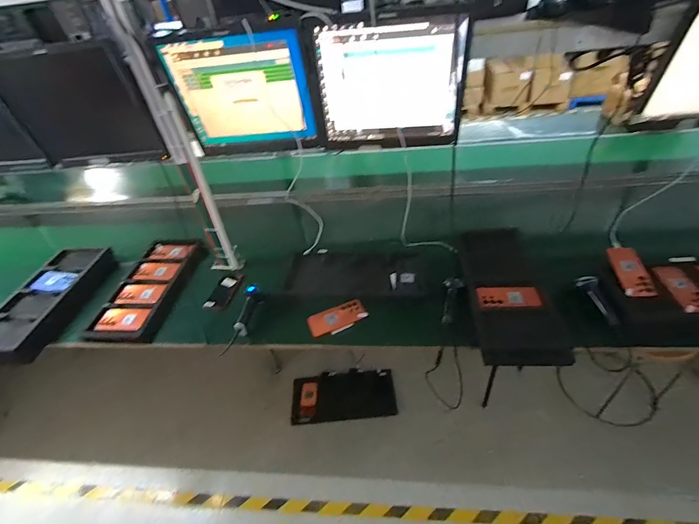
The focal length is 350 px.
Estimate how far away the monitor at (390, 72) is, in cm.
84.7
